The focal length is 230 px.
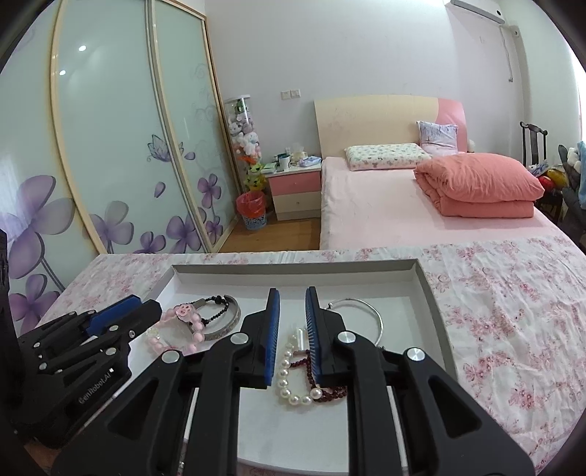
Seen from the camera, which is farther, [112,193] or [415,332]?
[112,193]

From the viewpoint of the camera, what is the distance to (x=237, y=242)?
1874 millimetres

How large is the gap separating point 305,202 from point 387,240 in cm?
116.6

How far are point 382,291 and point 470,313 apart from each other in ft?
0.365

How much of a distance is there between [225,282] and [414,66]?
2330 millimetres

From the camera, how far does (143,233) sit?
105.8 cm

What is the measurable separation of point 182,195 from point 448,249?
60.96 inches

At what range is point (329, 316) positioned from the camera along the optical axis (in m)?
0.091

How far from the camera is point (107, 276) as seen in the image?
1.196ft

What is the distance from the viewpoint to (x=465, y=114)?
151.3 centimetres

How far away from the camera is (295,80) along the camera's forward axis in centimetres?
168.7

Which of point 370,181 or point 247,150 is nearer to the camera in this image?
point 370,181

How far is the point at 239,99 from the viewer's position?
169.9cm

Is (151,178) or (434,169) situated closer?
(434,169)

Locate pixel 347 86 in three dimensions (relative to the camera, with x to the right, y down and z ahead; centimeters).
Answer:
(48.9, -135.3, 165.2)

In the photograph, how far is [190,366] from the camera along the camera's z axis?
6.4 centimetres

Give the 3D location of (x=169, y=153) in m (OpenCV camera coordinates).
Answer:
(-0.821, -0.563, 1.270)
